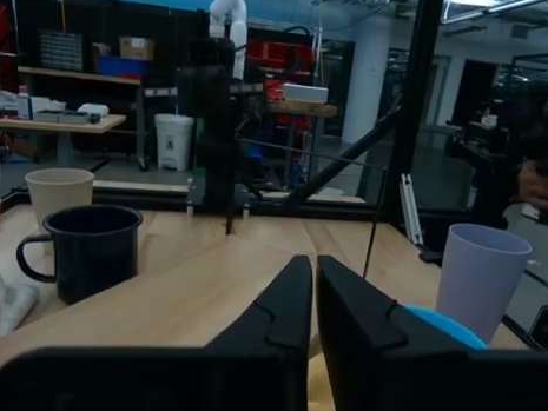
Say the depth of the point at (x=385, y=30). Give it in inches.
=> 196.0 inches.
Say which is more distant from the camera: the point at (x=354, y=59) or the point at (x=317, y=113).
=> The point at (x=354, y=59) is more distant.
Compute the depth difference, the point at (x=382, y=264) minus the point at (x=509, y=297). Give it in inches.
=> About 8.9 inches further away.
How far are the point at (x=385, y=30) and the point at (x=382, y=264) from each other, in inches?
=> Roughly 203.1 inches in a straight line.
Find the depth of the point at (x=403, y=267). Give it in inches.
=> 23.6 inches.
